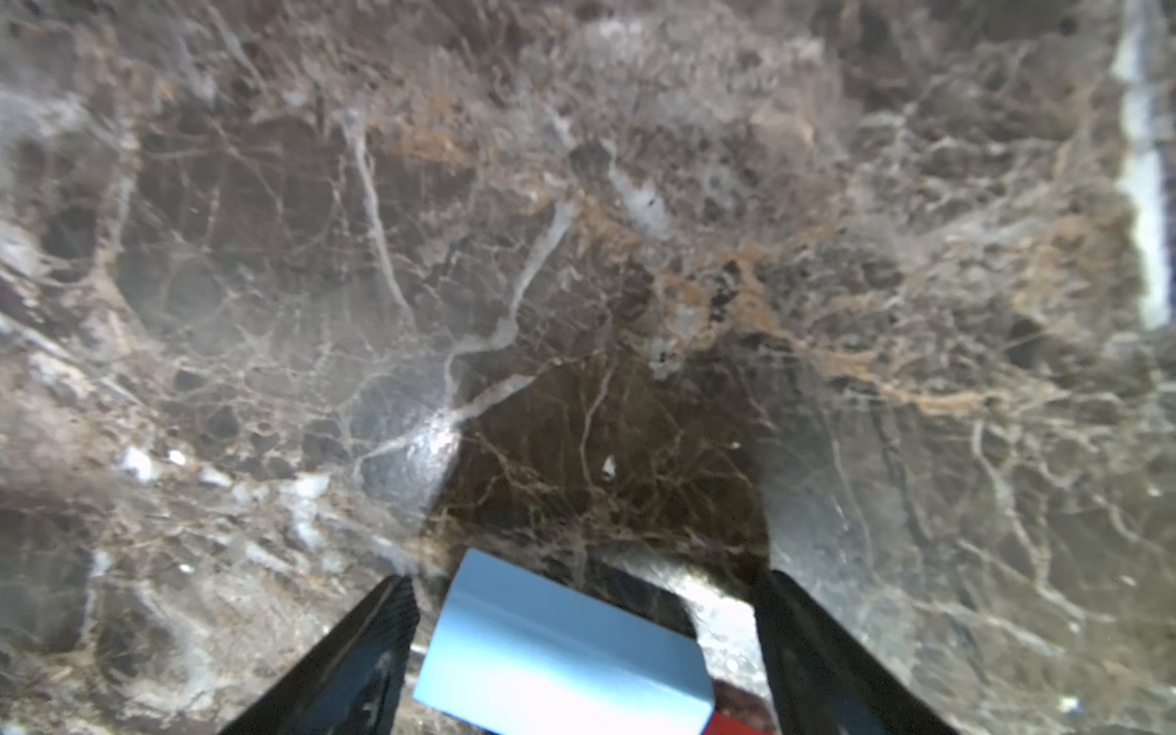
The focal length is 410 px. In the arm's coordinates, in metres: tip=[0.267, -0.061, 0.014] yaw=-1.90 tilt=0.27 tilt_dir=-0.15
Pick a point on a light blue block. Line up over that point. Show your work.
Light blue block: at (541, 662)
Going straight down, the gripper lands at: (578, 589)
Error right in the picture ≈ -0.008 m
Error up in the picture ≈ -0.006 m
Picture right, in the arm's axes = (cos(yaw), sin(yaw)) = (cos(-1.90), sin(-1.90)) = (-0.323, -0.946)
Picture up, in the arm's axes = (-sin(yaw), cos(yaw)) = (0.946, -0.323)
Move = error right × picture right + error up × picture up = -0.008 × (-0.323, -0.946) + (-0.006) × (0.946, -0.323) = (-0.003, 0.010) m
New position = tip + move = (0.267, -0.061) + (-0.003, 0.010) = (0.264, -0.051) m
Distance to move = √((-0.003)² + 0.010²) = 0.010 m
Lined up before the move (within 0.02 m)? 0.010 < 0.02, so yes
